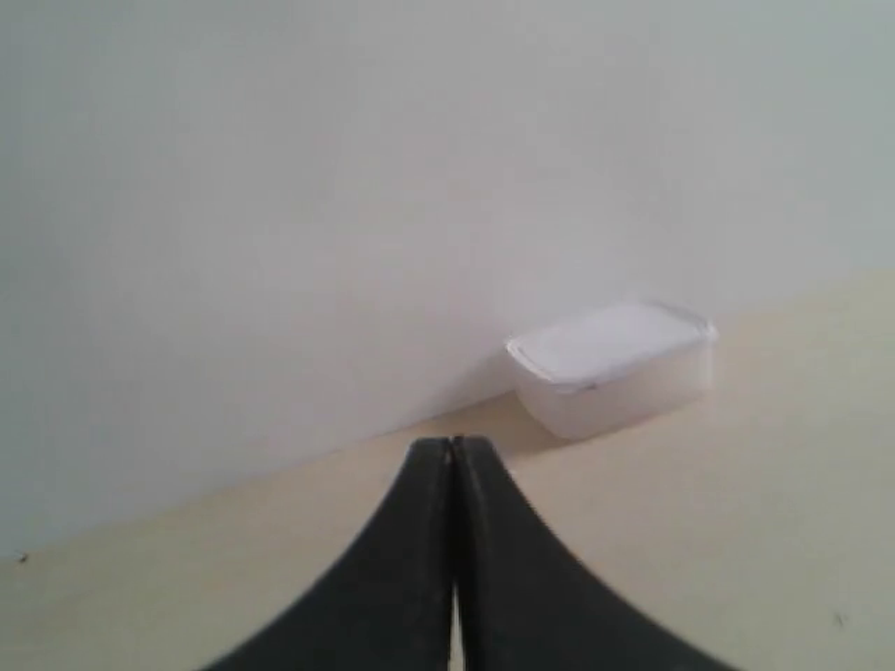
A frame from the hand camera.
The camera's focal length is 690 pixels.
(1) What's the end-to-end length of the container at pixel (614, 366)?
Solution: About 20.2 centimetres.
